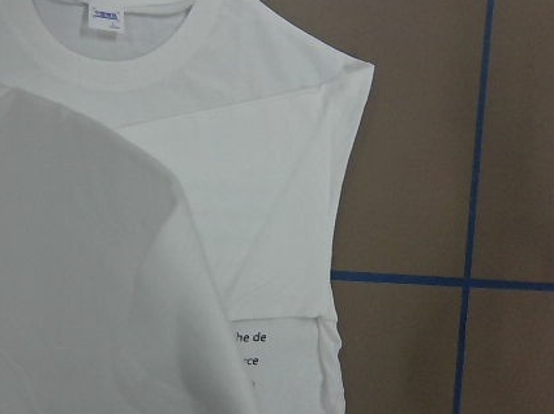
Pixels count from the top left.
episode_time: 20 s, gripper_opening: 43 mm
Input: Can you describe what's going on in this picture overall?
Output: A pale garment with a round neckline lies on a brown surface marked with crossing lines. Part of the fabric on the left rises up towards the camera and covers some of the garment. A bit of dark printed text peeks out near the bottom.
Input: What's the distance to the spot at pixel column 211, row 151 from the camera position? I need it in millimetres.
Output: 546 millimetres
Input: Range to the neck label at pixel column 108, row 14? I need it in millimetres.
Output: 498 millimetres
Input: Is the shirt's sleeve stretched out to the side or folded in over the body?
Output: The sleeve looks folded in over the body of the shirt.
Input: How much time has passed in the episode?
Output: 20 s
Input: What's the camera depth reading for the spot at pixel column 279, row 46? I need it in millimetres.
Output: 580 millimetres
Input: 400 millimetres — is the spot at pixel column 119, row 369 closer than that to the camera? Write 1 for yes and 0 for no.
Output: 1
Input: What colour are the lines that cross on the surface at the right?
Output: The lines are dark blue.
